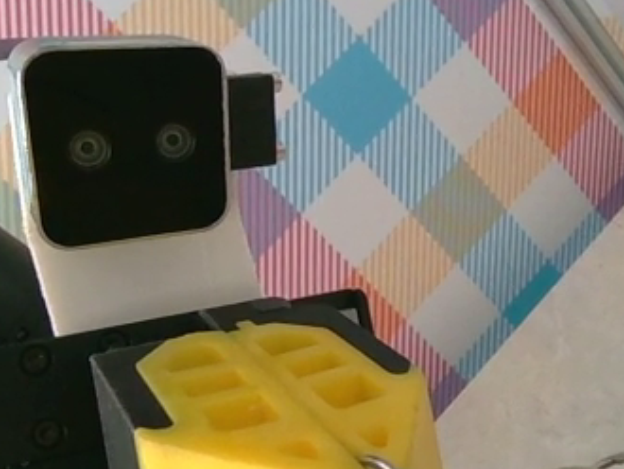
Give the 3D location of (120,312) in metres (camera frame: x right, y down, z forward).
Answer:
(-0.043, 0.018, 0.171)

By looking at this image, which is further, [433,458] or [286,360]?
[286,360]

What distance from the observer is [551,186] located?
2.854ft

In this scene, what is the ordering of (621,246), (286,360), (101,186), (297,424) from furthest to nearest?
1. (621,246)
2. (101,186)
3. (286,360)
4. (297,424)

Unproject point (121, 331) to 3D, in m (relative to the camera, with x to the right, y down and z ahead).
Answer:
(-0.041, 0.021, 0.163)

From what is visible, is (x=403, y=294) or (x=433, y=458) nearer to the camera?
(x=433, y=458)

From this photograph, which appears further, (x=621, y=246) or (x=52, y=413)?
(x=621, y=246)

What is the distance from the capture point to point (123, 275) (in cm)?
17.0

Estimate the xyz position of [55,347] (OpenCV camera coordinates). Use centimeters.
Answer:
(-5.2, 2.3, 15.5)

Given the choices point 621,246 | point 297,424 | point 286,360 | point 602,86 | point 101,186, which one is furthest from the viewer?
point 602,86

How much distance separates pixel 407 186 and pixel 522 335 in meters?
0.205

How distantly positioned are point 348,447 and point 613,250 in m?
0.747

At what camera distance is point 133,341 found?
0.538ft

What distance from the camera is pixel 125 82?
15.9cm

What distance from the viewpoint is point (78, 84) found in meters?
0.154

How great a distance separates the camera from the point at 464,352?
0.866 meters

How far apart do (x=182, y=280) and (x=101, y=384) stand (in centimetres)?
4.5

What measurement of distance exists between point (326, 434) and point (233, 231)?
0.080 m

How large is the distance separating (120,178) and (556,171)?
78.3cm

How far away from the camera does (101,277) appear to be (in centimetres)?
16.8

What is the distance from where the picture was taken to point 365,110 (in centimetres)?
79.3

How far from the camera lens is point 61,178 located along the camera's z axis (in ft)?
0.520

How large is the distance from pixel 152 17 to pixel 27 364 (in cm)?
62.3
